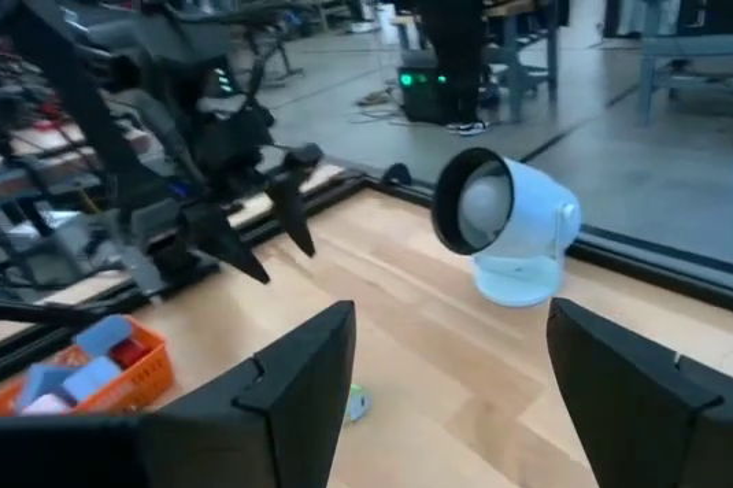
Query: The white round desk fan is to the right of the end effector, true? Reply YES or NO.
Result: YES
Query: Along the approach axis only, how far from the fingertips to the white round desk fan?
Result: 336 mm
